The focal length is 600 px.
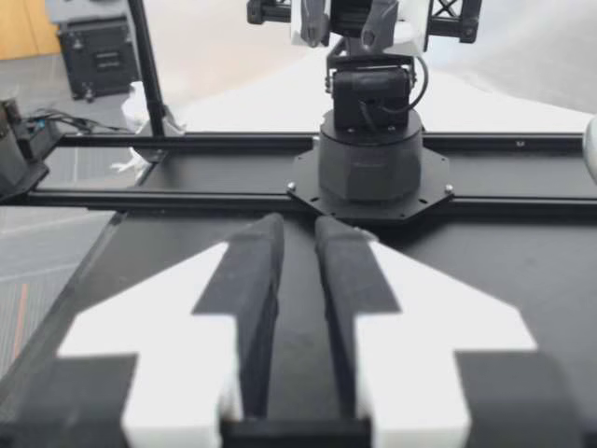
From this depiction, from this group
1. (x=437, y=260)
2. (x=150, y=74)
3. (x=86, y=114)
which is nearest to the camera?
(x=437, y=260)

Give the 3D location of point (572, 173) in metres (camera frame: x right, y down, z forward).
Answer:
(0.367, -0.079, 0.788)

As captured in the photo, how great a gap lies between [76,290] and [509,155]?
1.961 ft

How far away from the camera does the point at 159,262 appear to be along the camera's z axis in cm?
66.4

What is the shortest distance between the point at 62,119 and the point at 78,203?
0.209 metres

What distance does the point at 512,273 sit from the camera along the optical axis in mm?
621

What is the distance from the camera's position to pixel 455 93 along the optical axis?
0.939 meters

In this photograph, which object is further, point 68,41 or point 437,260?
point 68,41

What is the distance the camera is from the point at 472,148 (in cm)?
85.7

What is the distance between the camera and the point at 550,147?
2.772ft

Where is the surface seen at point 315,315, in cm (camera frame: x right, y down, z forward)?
(2.0, 8.2, 58.5)

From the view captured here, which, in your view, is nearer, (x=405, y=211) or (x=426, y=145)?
(x=405, y=211)

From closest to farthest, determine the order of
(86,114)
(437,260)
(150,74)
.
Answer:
(437,260) → (150,74) → (86,114)

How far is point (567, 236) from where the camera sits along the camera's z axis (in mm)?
671

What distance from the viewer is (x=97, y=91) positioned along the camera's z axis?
3.036 meters

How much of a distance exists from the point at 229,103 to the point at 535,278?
1.733 feet

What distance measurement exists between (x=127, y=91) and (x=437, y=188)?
2.645 metres

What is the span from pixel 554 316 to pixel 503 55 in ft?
1.551

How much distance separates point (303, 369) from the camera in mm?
528

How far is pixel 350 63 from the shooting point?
0.628 metres

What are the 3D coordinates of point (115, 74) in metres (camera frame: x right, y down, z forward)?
(-0.909, -0.800, 2.993)

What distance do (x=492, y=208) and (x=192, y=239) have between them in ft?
1.175

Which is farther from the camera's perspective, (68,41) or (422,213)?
(68,41)
